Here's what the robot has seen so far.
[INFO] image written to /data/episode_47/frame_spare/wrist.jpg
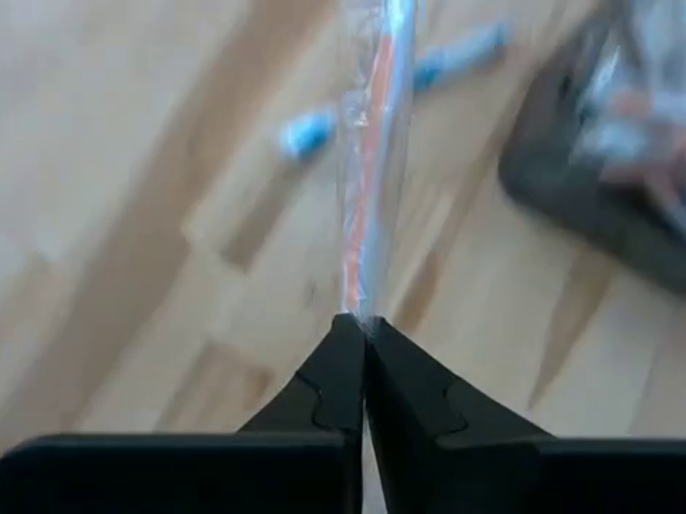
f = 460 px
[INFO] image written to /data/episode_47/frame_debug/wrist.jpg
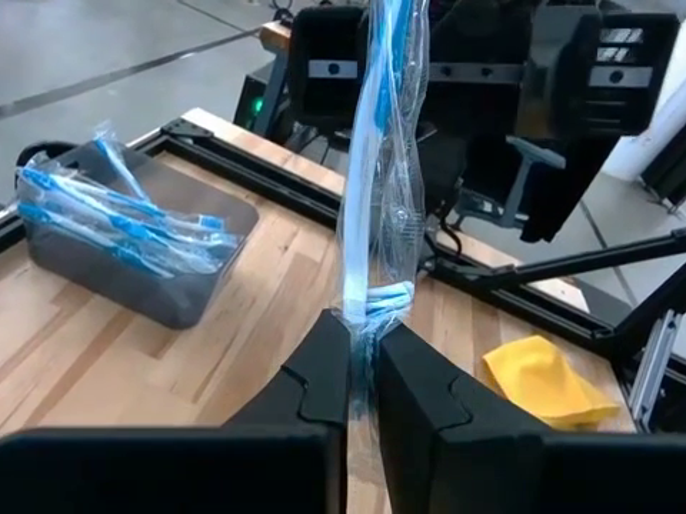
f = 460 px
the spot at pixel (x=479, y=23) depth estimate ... 0.244 m.
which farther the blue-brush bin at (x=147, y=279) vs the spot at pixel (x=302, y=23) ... The blue-brush bin at (x=147, y=279).
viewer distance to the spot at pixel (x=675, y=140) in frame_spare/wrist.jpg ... 0.266 m.
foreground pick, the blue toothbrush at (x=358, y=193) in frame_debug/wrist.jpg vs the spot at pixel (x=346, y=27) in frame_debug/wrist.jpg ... The blue toothbrush at (x=358, y=193) in frame_debug/wrist.jpg.
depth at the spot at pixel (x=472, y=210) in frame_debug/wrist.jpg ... 2.188 m.
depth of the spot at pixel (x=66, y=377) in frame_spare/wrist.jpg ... 0.229 m.
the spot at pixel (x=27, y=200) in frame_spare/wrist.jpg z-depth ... 0.235 m.
